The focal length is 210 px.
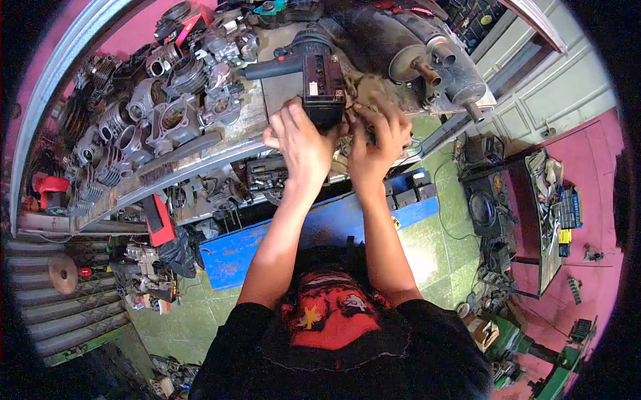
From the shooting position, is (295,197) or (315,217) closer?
(295,197)

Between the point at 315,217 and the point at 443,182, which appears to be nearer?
the point at 315,217

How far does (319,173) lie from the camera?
0.335 meters

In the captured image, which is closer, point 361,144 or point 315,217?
point 361,144

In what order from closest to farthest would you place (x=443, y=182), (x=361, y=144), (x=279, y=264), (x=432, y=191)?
(x=361, y=144) < (x=279, y=264) < (x=432, y=191) < (x=443, y=182)

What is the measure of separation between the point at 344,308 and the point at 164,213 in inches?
40.11

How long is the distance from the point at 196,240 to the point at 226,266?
0.448 meters

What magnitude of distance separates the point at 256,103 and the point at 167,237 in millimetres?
901

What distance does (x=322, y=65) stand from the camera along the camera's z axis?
0.988ft

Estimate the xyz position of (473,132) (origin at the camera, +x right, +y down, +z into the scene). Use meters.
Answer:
(1.370, -0.596, 1.315)

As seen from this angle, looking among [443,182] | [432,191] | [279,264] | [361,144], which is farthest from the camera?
[443,182]

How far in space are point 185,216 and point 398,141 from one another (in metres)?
1.055

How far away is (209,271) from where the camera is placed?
0.927 metres

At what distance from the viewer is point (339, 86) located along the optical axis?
0.301 meters

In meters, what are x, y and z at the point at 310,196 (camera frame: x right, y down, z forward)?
(-0.008, -0.008, 0.342)

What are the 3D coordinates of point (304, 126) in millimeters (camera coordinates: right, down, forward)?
(-15, -111, 293)

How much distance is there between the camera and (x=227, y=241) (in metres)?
0.950

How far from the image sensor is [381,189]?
32.8 cm

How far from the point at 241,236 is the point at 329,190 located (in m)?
0.469

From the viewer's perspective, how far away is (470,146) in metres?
1.375

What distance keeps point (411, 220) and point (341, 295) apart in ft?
2.498

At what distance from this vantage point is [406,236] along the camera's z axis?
1.389m

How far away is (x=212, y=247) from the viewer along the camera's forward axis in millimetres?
946
